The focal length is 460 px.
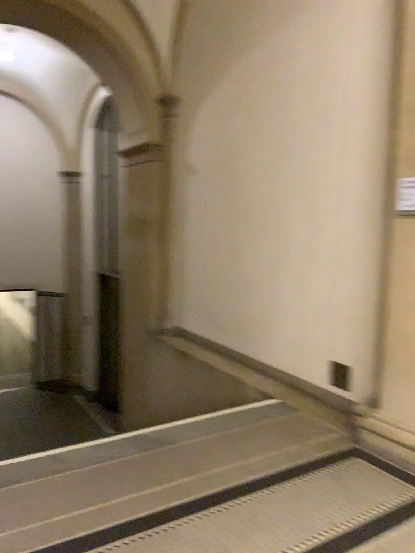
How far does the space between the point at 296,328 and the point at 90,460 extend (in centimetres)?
218

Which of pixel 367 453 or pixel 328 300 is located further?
pixel 328 300

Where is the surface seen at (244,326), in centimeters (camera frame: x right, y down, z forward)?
(39, 55, 496)

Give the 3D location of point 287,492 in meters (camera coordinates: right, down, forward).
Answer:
(0.44, 1.22, 2.59)

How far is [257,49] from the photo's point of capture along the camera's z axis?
4742mm

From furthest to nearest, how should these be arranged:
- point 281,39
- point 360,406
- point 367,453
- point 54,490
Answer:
point 281,39, point 360,406, point 367,453, point 54,490

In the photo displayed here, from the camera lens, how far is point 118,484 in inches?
104

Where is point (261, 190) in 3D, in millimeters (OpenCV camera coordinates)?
(536, -855, 4648)

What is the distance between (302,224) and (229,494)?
7.96 ft

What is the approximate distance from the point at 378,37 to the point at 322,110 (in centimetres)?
69

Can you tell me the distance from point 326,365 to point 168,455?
1.66 metres

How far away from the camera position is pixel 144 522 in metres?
2.29

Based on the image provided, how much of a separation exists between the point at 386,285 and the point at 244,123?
8.29 feet

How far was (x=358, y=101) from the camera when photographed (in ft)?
11.8

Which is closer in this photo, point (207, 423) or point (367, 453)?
point (367, 453)

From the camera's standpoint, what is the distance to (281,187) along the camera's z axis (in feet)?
14.4

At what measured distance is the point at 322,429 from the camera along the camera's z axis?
11.2 ft

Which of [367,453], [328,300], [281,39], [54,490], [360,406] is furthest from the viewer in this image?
[281,39]

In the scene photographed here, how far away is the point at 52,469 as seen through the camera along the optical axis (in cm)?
278

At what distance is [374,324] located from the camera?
351 centimetres

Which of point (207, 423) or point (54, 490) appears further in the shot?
point (207, 423)

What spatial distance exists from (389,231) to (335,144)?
99cm

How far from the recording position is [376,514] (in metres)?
2.40
